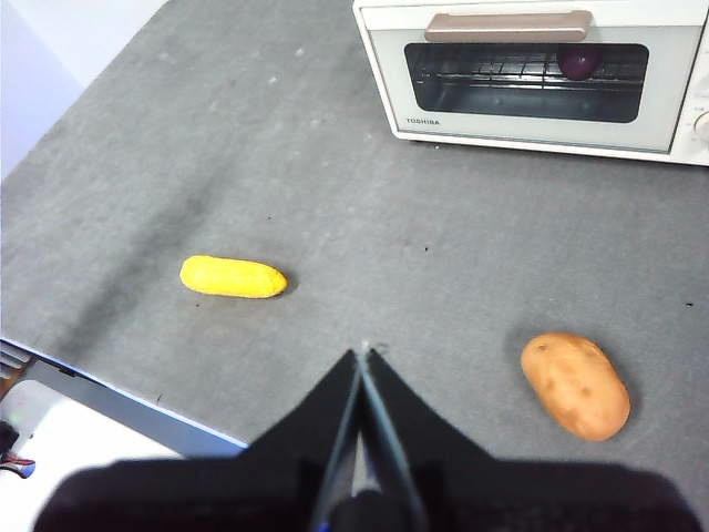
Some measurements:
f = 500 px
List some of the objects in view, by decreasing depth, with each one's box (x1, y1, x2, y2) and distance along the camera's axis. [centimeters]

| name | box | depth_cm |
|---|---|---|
| yellow corn cob | [179, 255, 287, 298] | 56.2 |
| purple round vegetable | [557, 44, 602, 81] | 44.7 |
| white toaster oven | [353, 0, 709, 165] | 43.9 |
| brown potato | [521, 332, 630, 441] | 38.0 |

